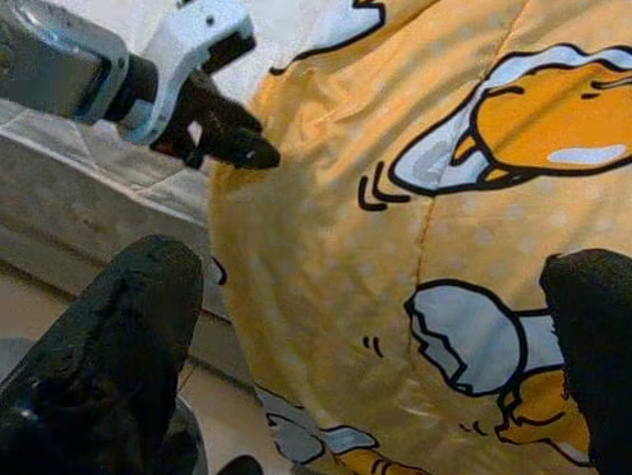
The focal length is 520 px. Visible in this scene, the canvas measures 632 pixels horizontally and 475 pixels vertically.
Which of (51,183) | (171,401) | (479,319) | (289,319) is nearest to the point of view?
(171,401)

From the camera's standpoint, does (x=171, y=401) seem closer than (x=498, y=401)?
Yes

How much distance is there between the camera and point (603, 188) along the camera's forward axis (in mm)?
340

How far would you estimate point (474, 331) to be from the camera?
0.392m

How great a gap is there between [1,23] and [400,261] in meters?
0.291

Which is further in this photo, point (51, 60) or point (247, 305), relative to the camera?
point (247, 305)

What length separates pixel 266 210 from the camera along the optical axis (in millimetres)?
438

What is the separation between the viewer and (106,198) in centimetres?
62.5

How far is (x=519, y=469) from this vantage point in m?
0.469

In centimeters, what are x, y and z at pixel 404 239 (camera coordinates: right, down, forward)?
(6.7, 0.1, 39.4)

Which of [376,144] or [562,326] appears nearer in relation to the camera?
[562,326]

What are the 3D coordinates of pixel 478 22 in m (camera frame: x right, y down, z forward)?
(0.134, -0.178, 0.417)

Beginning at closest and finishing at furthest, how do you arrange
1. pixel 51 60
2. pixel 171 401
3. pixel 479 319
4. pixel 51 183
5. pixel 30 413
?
pixel 30 413
pixel 171 401
pixel 51 60
pixel 479 319
pixel 51 183

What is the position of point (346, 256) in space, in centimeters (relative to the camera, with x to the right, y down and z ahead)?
(2.4, 1.5, 42.0)

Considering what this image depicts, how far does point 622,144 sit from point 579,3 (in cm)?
16.2

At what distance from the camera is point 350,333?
1.502ft

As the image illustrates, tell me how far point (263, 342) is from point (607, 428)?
0.467m

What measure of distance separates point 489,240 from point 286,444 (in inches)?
17.09

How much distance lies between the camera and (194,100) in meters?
0.338

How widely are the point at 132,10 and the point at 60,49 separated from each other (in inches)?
14.26

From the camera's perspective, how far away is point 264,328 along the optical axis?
1.684 ft

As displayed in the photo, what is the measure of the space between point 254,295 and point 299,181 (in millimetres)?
132

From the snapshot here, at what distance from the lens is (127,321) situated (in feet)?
0.240
